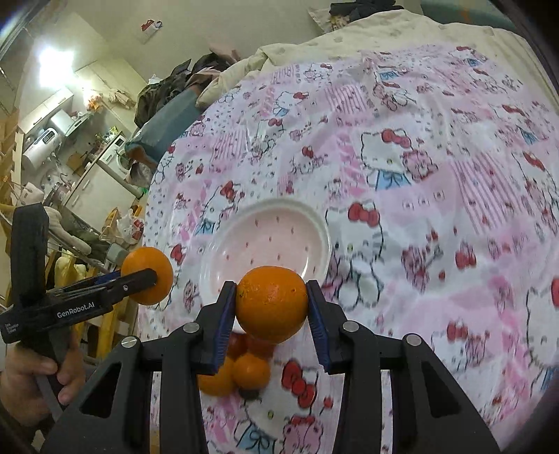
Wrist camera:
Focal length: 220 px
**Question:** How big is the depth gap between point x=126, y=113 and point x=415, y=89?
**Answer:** Close to 187.6 cm.

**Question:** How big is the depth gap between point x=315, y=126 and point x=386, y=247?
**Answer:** Close to 16.9 cm.

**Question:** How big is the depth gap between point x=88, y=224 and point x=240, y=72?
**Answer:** Close to 97.1 cm.

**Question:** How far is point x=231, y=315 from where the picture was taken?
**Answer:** Point x=231, y=315 sits about 9.9 cm away.

